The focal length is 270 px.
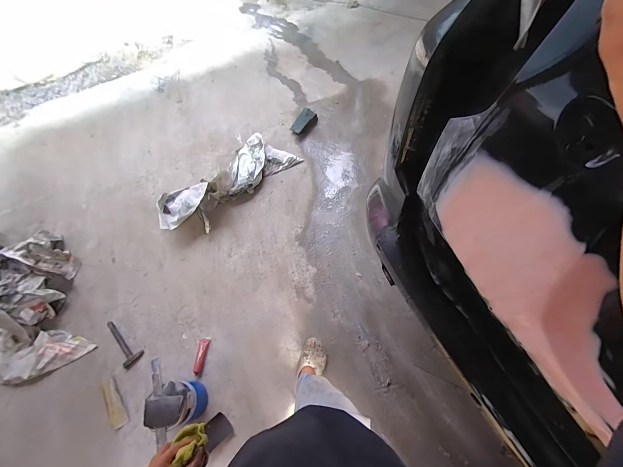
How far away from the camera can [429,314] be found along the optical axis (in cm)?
69.2

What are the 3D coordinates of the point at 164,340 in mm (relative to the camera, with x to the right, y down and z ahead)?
(-701, 508, 1297)

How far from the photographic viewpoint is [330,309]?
4.444 feet

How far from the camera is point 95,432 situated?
1.107m

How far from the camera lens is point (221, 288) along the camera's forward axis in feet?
4.718

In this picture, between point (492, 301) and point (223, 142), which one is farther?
point (223, 142)

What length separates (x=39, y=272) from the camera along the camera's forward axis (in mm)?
1274

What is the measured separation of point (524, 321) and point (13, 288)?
181.3 centimetres

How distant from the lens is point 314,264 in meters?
1.482

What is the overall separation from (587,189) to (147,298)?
163.3cm

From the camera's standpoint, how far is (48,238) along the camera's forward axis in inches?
54.22

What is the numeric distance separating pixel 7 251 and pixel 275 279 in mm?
1256

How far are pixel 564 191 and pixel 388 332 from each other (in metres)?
1.116

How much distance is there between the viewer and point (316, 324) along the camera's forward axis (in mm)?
1329

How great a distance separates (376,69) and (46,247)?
2.425 m

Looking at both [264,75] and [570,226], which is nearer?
[570,226]

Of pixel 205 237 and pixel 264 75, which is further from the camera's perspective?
pixel 264 75

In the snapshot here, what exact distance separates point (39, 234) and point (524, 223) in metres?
1.890

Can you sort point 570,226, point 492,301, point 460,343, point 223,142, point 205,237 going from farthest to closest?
point 223,142
point 205,237
point 460,343
point 492,301
point 570,226

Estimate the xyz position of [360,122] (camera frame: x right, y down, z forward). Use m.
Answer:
(0.345, -0.786, 1.933)

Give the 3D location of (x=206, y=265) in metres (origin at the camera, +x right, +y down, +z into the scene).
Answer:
(-0.578, 0.173, 1.494)

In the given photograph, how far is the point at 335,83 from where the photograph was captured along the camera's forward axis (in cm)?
214.2

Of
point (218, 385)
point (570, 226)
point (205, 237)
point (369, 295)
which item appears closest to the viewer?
point (570, 226)
